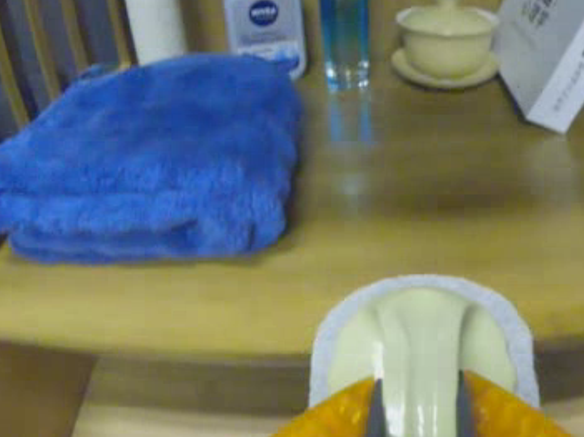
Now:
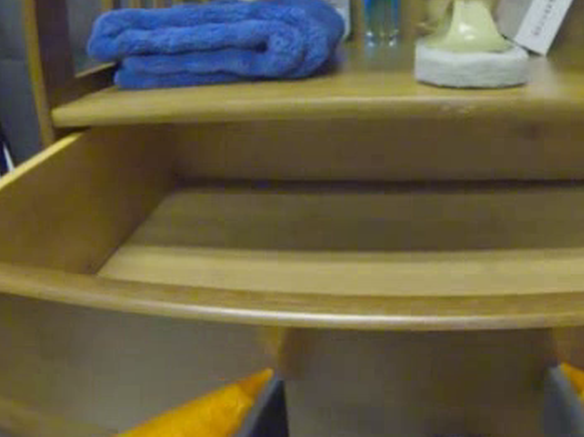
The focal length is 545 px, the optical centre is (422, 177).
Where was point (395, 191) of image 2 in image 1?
hidden
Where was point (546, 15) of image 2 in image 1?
[573, 85]
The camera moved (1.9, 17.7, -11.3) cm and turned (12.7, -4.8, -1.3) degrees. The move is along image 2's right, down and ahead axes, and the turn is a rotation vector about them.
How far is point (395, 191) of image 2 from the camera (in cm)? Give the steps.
Match in image 1: hidden, so can't triangulate
Estimated depth ≈ 46.1 cm
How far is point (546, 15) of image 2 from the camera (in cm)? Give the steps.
Match in image 1: (573, 85)
Lens distortion: too large to triangulate
Estimated depth ≈ 46.2 cm
